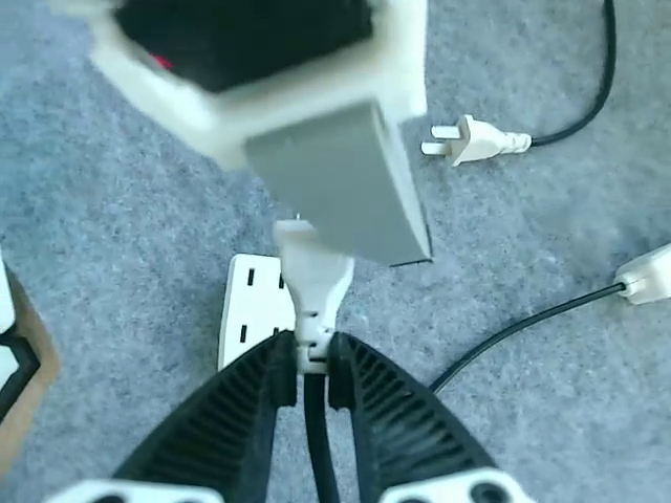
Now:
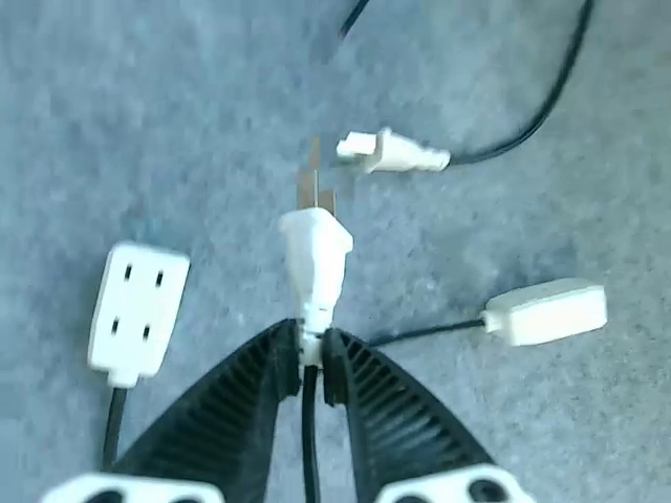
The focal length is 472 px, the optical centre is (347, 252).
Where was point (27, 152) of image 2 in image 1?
[143, 194]
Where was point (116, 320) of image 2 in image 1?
[245, 324]
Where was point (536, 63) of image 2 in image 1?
[580, 53]
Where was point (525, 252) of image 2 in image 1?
[636, 218]
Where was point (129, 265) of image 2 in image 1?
[251, 269]
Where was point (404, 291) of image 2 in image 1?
[524, 273]
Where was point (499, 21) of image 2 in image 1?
[535, 27]
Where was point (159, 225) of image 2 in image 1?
[269, 242]
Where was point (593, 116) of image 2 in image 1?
[651, 88]
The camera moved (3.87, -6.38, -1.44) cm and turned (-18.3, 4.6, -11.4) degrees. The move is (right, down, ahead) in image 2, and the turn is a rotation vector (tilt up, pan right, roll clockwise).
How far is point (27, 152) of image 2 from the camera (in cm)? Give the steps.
Match in image 1: (143, 194)
Lens distortion: small
Without the rotation = (143, 194) rotated by (18.3, -4.6, 11.4) degrees = (104, -29)
Disparity in y = -29 − 152 = -181 px
Pixels from centre = -29 − 252 = -281 px
Depth = (focal length × move down − pixels from centre × move ahead) ÷ disparity = (472 × (-6.38) − (-281) × (-1.44)) ÷ (-181) = (-3011.36 − 404.64) ÷ (-181) = -3416 ÷ (-181) = 18.9 cm
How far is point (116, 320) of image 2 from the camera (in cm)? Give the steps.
Match in image 1: (245, 324)
Lens distortion: small
Without the rotation = (245, 324) rotated by (18.3, -4.6, 11.4) degrees = (206, 146)
Disparity in y = 146 − 320 = -174 px
Pixels from centre = 146 − 252 = -106 px
Depth = (focal length × move down − pixels from centre × move ahead) ÷ disparity = (472 × (-6.38) − (-106) × (-1.44)) ÷ (-174) = (-3011.36 − 152.64) ÷ (-174) = -3164 ÷ (-174) = 18.2 cm
